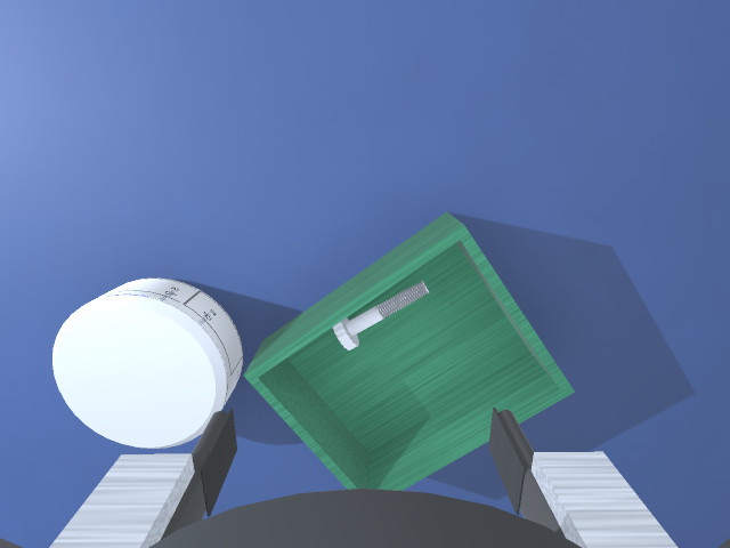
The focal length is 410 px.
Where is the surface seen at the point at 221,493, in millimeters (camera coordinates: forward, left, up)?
(258, 91, -140)

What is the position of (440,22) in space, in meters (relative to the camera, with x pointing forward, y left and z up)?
(0.182, -0.034, 0.113)

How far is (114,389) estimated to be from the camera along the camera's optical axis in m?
0.197

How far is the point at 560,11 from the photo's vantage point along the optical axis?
7.10 inches

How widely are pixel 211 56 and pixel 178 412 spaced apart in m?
0.170

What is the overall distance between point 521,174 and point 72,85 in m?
0.219

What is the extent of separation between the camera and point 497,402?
0.211 meters

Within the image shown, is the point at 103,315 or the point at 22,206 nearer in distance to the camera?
the point at 103,315

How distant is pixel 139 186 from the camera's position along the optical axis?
0.204 m

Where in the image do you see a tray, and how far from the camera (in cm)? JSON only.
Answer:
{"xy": [408, 364], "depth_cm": 22.8}

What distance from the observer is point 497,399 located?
0.213m

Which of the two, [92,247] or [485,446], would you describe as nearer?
[92,247]

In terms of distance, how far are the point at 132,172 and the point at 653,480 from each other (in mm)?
349

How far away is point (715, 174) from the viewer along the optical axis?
200mm

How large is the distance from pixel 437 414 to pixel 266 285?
0.399 feet

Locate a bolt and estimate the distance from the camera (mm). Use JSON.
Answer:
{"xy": [375, 315], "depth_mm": 205}

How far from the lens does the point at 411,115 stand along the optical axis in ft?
0.634

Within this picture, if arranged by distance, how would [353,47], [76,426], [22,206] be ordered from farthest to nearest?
[76,426] → [22,206] → [353,47]

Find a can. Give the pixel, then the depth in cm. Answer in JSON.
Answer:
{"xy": [148, 362], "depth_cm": 19.2}

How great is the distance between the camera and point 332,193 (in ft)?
0.669
